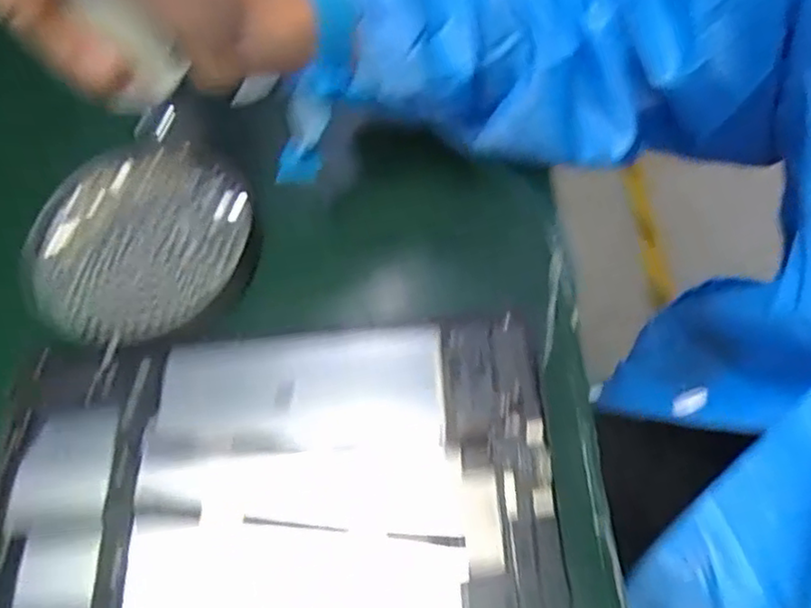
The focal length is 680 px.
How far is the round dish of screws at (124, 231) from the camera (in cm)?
36.5
